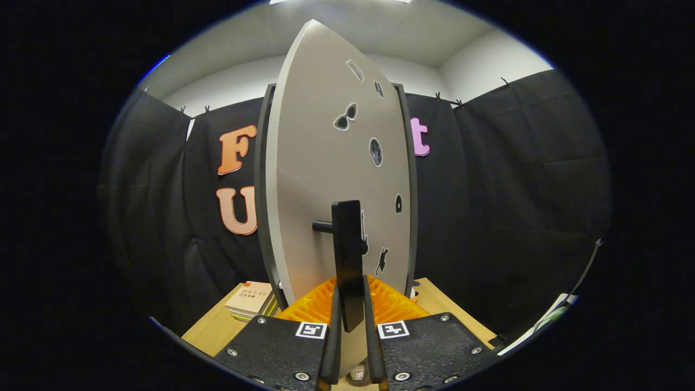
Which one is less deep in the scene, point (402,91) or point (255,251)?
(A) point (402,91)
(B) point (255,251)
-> A
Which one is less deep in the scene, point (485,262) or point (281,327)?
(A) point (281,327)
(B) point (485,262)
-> A
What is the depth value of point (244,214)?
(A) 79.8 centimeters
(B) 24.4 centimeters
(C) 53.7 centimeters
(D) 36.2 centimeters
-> A
